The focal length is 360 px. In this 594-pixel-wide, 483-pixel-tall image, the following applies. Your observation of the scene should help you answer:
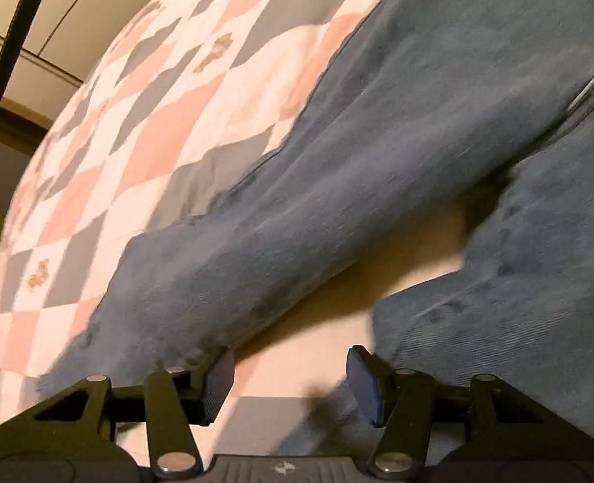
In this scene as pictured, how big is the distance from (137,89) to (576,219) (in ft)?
2.057

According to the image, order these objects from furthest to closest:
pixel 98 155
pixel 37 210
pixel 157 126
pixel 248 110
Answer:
pixel 37 210
pixel 98 155
pixel 157 126
pixel 248 110

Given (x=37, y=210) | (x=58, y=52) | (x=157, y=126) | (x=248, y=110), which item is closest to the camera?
(x=248, y=110)

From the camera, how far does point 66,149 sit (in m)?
0.728

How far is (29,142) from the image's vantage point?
260.6 cm

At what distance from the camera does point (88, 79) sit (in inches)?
35.05

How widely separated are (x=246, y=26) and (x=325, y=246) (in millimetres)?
367

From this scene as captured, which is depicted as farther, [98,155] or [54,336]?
[98,155]

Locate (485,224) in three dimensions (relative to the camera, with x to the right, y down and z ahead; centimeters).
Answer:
(8.3, -0.9, 14.7)

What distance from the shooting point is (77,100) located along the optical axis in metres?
0.873

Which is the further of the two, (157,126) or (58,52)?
(58,52)

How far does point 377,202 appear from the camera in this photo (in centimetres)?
15.4

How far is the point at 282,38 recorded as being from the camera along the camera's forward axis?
343mm

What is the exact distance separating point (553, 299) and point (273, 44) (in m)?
0.346

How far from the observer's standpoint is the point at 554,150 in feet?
0.415

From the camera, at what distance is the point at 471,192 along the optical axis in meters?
0.166

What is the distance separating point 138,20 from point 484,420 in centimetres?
110.7

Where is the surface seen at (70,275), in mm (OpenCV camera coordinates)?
(-331, 45, 463)

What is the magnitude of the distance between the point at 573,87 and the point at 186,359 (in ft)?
0.789

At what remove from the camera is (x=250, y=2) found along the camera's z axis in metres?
0.422

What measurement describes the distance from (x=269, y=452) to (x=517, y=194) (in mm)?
180

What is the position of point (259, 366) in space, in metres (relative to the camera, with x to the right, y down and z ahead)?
(-0.022, 0.072, 0.205)

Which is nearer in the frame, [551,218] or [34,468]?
[34,468]
